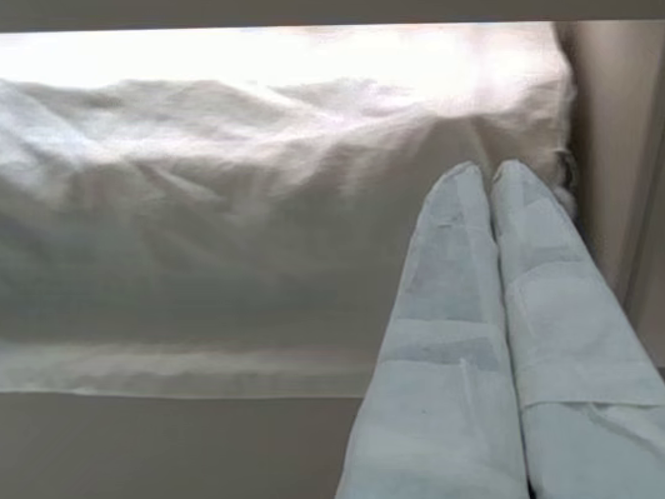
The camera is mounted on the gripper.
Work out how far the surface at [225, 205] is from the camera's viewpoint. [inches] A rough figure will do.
32 inches
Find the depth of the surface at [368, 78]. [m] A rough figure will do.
0.81 metres
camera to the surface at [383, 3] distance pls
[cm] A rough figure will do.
53 centimetres
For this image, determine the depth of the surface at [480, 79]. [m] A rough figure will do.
0.79 metres
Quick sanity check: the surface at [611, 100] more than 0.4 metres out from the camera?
yes
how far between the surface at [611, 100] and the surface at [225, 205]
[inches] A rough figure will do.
15 inches
